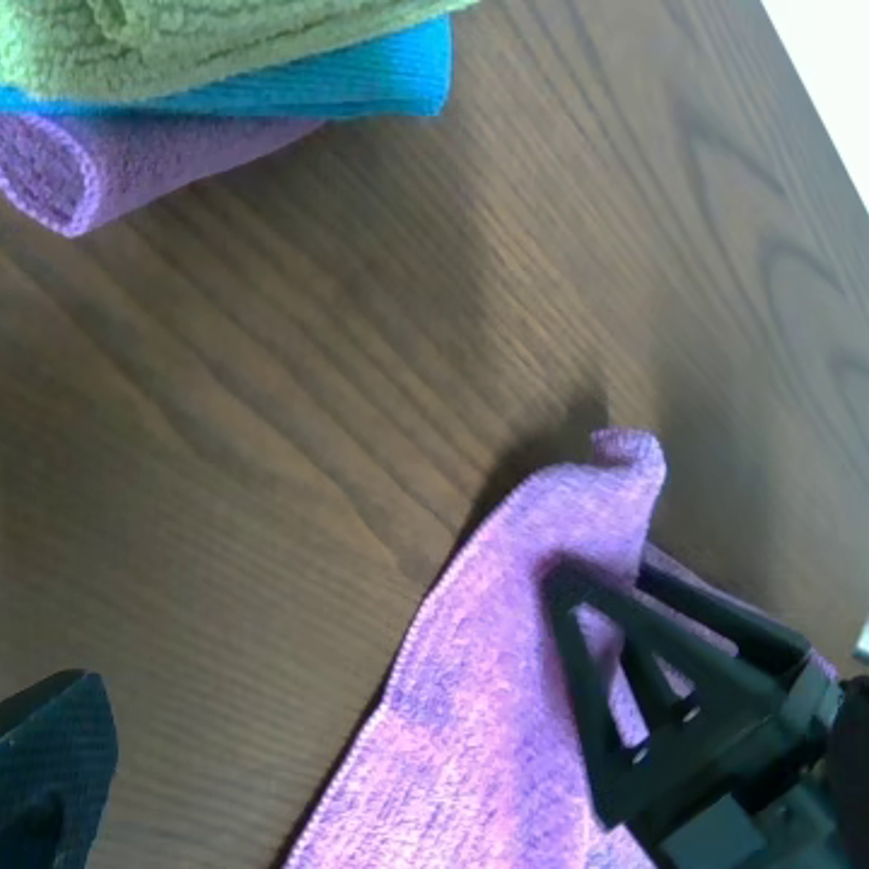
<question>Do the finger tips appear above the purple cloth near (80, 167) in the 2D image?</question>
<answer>No.</answer>
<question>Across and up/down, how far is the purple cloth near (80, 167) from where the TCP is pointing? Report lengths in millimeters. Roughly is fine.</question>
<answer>Go 80 mm left and 51 mm up.</answer>
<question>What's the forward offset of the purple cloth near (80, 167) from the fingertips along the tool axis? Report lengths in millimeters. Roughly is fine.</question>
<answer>Around 102 mm forward.</answer>
